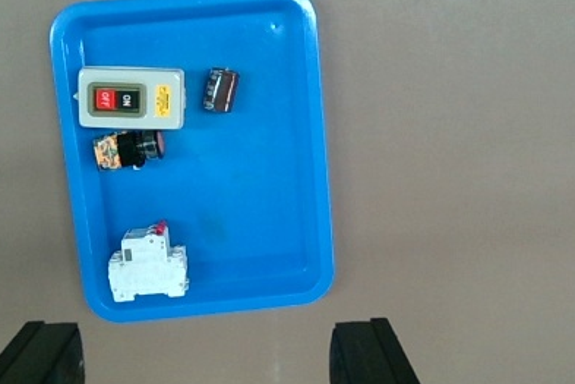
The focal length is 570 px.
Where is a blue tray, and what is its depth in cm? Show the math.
Location: (240, 182)
Opposite edges: (66, 165), (324, 142)
Apparent span = √((324 - 66)² + (165 - 142)²) = 259 px
Actual span ≈ 26.3 cm
Distance = focal length · actual span / apparent span = 570 · 26.3 / 259 = 57.9 cm
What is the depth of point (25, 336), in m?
0.196
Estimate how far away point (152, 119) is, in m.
0.545
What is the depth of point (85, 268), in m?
0.589
